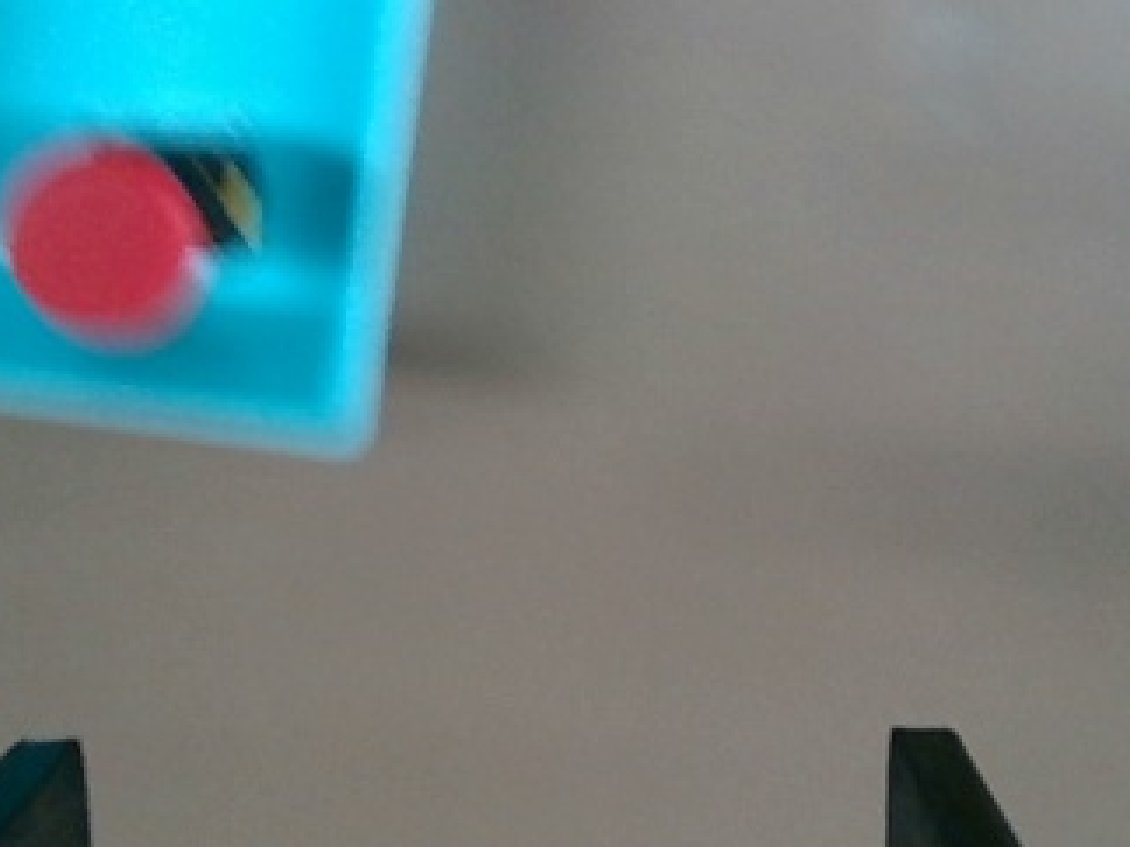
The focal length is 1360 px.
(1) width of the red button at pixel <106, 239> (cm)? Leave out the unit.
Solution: 3.9
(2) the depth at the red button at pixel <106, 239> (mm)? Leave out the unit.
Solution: 257
